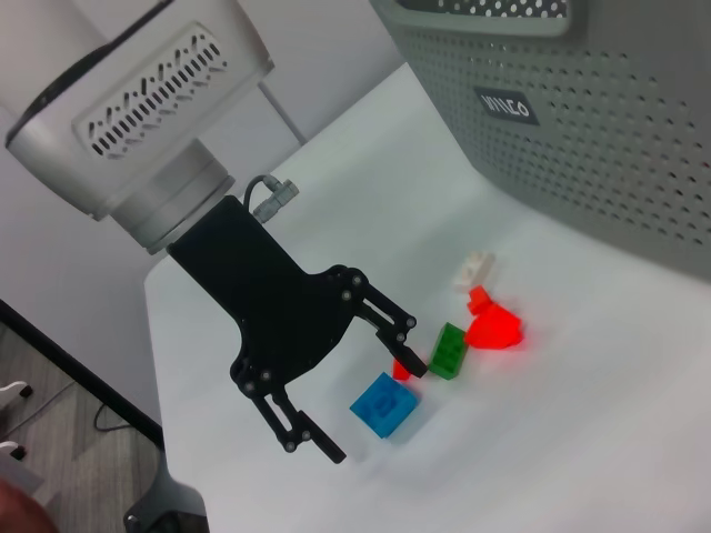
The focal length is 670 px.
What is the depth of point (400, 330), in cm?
38.2
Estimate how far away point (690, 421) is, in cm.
29.9
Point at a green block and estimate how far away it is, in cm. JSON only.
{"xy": [448, 350], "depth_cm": 40.2}
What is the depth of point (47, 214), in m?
0.754
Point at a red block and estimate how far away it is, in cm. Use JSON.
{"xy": [494, 327], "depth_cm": 39.0}
